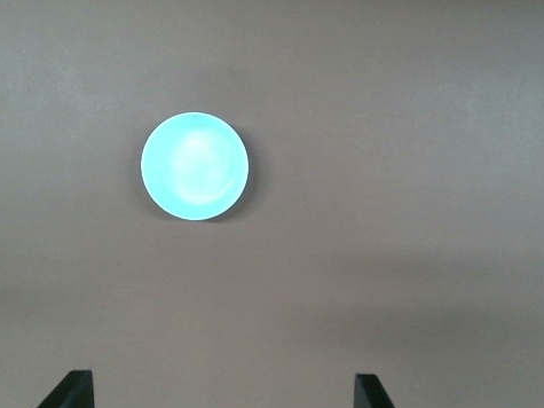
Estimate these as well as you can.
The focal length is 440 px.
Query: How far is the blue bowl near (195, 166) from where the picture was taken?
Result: 0.531 m
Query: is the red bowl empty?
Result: the bowl is actually light blue, not red, and it looks empty.
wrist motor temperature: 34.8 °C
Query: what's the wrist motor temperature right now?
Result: 34.8 °C
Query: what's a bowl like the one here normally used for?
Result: holding food
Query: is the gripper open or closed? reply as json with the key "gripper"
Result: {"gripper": "open"}
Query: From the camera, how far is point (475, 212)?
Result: 0.557 m
